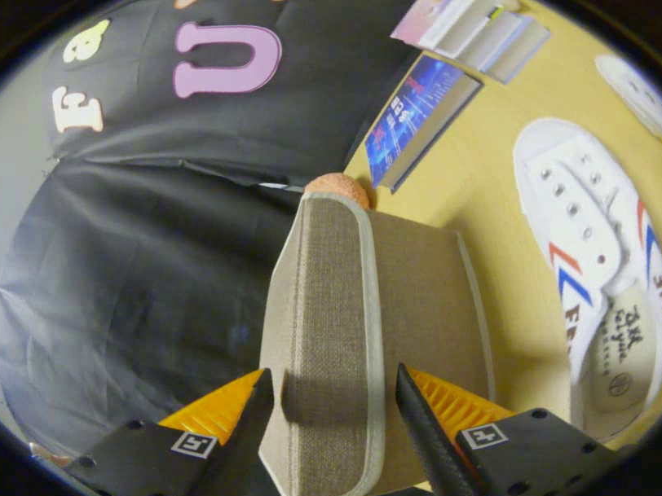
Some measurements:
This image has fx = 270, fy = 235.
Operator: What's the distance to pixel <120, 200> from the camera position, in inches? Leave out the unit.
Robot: 27.3
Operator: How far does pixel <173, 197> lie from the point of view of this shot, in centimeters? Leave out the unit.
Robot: 75.8
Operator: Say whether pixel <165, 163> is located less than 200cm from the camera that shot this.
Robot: Yes.
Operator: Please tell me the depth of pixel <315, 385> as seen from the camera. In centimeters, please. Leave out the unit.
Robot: 12.2
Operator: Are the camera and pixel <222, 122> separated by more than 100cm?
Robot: No.
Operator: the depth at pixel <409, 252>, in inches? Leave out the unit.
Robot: 8.7
